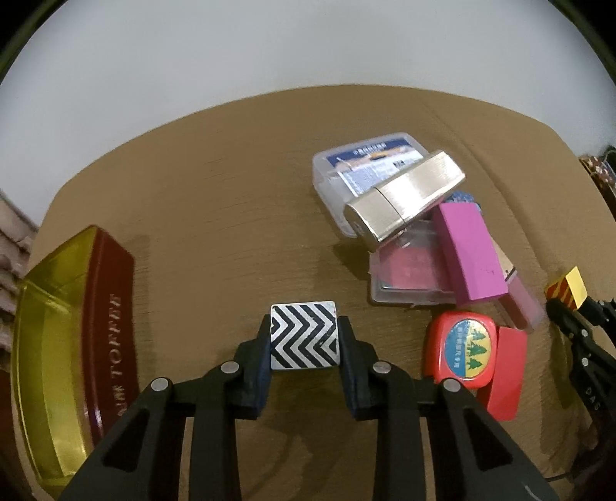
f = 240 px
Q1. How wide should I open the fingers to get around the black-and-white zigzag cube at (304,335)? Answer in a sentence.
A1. It measures about 3 cm.

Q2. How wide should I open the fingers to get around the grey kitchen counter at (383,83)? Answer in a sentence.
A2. The camera can't see the grey kitchen counter from here.

